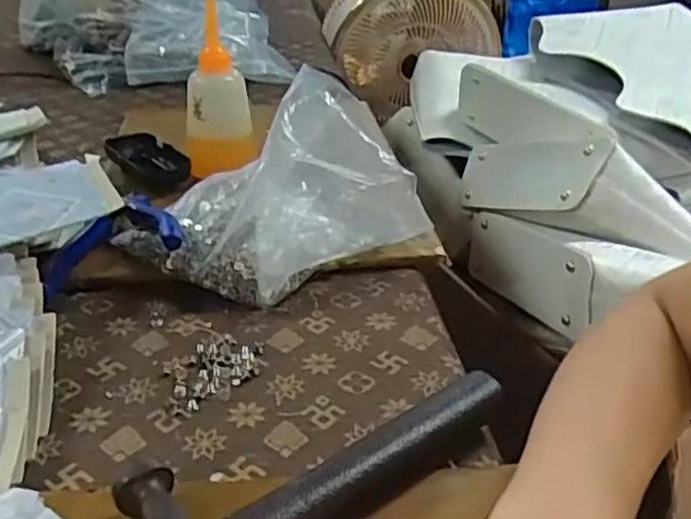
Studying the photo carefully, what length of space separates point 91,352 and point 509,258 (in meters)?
0.50

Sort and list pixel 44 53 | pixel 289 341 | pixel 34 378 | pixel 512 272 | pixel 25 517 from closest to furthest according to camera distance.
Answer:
1. pixel 25 517
2. pixel 34 378
3. pixel 289 341
4. pixel 512 272
5. pixel 44 53

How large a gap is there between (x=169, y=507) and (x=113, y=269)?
0.27 metres

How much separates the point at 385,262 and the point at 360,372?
132mm

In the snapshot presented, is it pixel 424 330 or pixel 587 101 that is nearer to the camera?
pixel 424 330

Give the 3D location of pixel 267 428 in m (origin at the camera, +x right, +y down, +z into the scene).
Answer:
(-0.047, 0.101, 0.426)

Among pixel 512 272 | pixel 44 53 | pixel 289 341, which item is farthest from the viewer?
pixel 44 53

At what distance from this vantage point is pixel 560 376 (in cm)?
37.0

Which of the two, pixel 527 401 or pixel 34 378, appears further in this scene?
pixel 527 401

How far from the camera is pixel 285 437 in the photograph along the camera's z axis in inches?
16.57

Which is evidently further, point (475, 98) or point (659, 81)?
point (475, 98)

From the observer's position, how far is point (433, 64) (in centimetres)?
116.2

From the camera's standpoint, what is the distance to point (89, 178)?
1.794ft

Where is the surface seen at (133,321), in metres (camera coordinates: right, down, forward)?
(-0.154, 0.044, 0.513)

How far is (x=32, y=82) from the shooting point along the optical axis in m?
1.00

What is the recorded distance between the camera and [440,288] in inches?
32.97

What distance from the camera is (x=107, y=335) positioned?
0.50 m

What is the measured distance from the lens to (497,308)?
2.791 ft

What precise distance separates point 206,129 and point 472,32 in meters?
0.85

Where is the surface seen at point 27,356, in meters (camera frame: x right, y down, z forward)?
(-0.194, 0.059, 0.431)

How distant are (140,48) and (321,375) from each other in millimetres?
597

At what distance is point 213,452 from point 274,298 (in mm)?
139

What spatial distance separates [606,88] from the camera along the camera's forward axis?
88.3 centimetres
